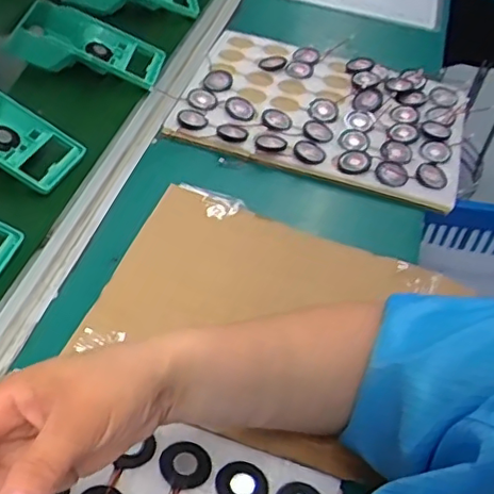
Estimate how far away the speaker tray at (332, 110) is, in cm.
72.6
